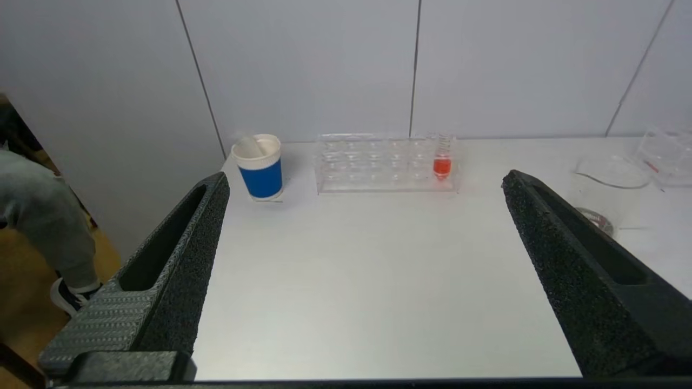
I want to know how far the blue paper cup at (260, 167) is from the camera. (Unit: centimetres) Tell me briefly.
The estimated depth of the blue paper cup at (260, 167) from the camera is 54.9 centimetres.
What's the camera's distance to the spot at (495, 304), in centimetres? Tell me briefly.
The depth of the spot at (495, 304) is 42.9 centimetres.
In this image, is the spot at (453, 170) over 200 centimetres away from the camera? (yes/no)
No.
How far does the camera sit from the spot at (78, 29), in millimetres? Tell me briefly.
The range from the camera to the spot at (78, 29) is 624 millimetres.
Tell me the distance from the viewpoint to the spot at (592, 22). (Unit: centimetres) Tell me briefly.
The distance from the camera to the spot at (592, 22) is 56.6 centimetres.
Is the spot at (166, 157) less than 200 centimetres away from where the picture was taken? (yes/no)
Yes.
